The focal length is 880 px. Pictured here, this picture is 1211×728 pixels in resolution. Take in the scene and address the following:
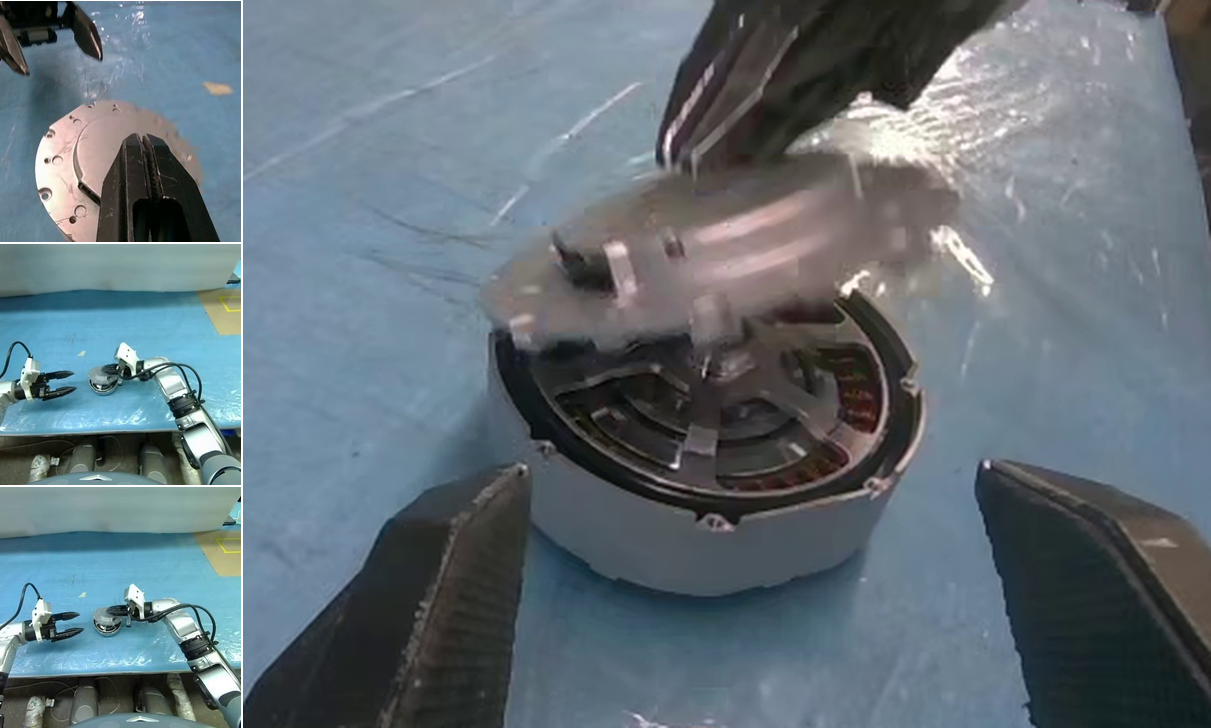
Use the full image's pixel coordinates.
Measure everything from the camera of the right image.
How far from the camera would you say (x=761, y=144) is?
17.2 cm

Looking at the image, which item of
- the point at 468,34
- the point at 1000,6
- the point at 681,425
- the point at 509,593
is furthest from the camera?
the point at 468,34

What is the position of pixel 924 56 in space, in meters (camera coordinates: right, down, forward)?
(0.044, -0.069, 0.204)

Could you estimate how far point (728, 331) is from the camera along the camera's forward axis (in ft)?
0.50

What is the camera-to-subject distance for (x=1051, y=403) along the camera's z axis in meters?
0.26

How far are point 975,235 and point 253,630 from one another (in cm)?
26.3

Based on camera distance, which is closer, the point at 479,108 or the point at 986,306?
the point at 986,306

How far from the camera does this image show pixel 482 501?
0.285 ft

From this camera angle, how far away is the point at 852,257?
0.525 ft

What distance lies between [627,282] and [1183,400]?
199 mm

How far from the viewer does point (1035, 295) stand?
0.30 m

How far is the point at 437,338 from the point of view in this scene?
0.740 feet

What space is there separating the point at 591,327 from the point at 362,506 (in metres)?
0.07

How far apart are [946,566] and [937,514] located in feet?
0.05

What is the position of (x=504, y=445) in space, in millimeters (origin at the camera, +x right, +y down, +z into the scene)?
(-44, 16, 171)

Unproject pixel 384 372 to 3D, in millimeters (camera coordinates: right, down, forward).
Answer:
(-85, 2, 212)

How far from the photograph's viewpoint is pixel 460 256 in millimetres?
254

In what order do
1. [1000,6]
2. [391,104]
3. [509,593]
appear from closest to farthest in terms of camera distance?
[509,593]
[1000,6]
[391,104]

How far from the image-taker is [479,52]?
1.199 feet

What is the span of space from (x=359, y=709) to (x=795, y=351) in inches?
5.64

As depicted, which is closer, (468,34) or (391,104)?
(391,104)

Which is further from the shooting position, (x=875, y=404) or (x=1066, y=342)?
(x=1066, y=342)

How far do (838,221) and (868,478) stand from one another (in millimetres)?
50
